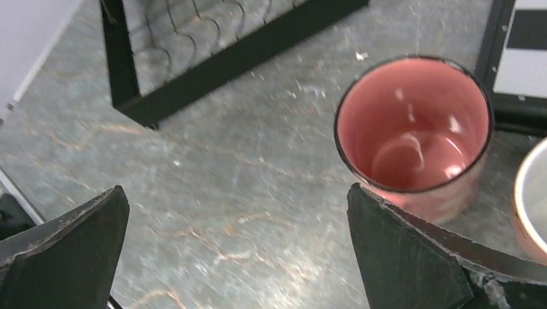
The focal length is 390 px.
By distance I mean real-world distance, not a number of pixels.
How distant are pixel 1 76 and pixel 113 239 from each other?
702mm

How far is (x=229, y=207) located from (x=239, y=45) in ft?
0.527

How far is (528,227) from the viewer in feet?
0.681

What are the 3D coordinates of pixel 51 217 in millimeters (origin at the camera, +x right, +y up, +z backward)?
(-292, -83, -488)

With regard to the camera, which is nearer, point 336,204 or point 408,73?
point 408,73

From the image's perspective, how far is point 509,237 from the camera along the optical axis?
298 mm

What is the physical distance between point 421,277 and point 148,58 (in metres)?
0.464

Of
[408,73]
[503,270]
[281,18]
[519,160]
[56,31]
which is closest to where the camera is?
[503,270]

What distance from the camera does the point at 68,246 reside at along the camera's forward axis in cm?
9.4

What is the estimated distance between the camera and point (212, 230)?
15.46 inches

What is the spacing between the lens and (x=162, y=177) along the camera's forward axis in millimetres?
439

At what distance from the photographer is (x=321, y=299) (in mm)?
332

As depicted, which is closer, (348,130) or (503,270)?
(503,270)

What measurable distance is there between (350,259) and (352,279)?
1.7 cm

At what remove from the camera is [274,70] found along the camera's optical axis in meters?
0.428

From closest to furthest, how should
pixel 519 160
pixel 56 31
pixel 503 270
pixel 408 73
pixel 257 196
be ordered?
pixel 503 270 → pixel 408 73 → pixel 519 160 → pixel 257 196 → pixel 56 31

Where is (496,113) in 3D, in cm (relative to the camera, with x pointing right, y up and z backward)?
(16.4, 3.0, -30.1)

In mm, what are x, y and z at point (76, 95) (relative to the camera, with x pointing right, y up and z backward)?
(-293, 88, -552)

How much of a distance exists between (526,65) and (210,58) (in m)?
0.259

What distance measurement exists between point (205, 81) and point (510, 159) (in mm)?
281

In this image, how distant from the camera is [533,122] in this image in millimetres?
299

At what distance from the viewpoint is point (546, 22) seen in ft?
0.988

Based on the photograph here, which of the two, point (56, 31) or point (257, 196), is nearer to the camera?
point (257, 196)
